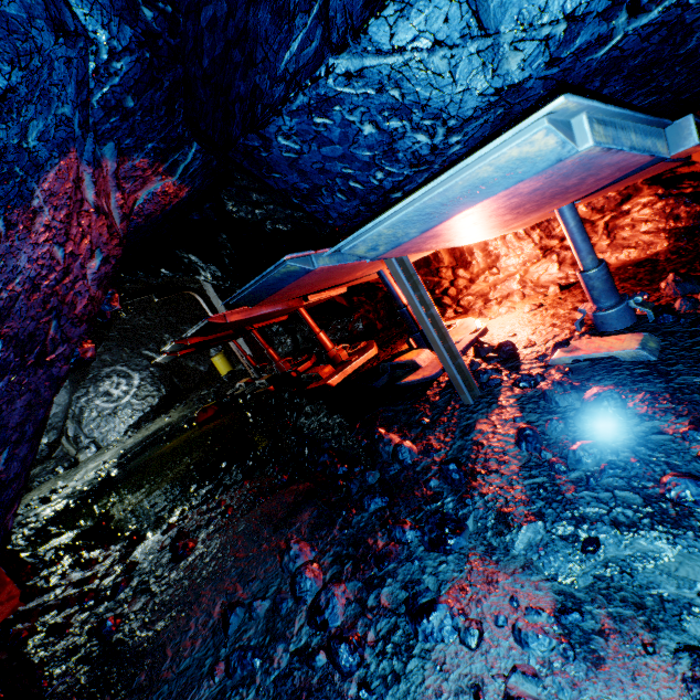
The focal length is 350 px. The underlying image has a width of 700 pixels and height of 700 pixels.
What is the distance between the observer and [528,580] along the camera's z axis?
201 cm

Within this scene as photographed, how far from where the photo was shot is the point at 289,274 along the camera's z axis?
378 centimetres

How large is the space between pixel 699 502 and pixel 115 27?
12.3ft

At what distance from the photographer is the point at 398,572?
2.44m

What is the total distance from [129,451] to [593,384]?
13126 mm

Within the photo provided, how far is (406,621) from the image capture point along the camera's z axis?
2095 mm

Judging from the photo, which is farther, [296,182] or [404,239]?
[404,239]

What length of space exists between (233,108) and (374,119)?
76 centimetres

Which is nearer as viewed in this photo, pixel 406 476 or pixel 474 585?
pixel 474 585

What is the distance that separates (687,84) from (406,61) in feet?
6.41

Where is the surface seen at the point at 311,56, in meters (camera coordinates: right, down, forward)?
(-0.15, -1.19, 1.43)

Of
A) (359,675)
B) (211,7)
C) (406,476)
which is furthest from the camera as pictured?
(406,476)

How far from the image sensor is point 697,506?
74.7 inches

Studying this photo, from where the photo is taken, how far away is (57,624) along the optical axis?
11.9 feet

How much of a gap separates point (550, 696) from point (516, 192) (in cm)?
249

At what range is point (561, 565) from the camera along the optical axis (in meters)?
2.00

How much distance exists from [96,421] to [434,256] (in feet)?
48.3

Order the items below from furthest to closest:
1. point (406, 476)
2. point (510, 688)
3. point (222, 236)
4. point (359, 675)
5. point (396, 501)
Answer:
point (222, 236) → point (406, 476) → point (396, 501) → point (359, 675) → point (510, 688)

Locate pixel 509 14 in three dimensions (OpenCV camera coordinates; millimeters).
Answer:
(574, -1203, 1270)

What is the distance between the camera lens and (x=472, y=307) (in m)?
6.88

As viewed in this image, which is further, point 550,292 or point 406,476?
point 550,292

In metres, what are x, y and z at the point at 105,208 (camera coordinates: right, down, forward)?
(-1.43, -0.83, 2.07)

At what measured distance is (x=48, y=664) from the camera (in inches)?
128
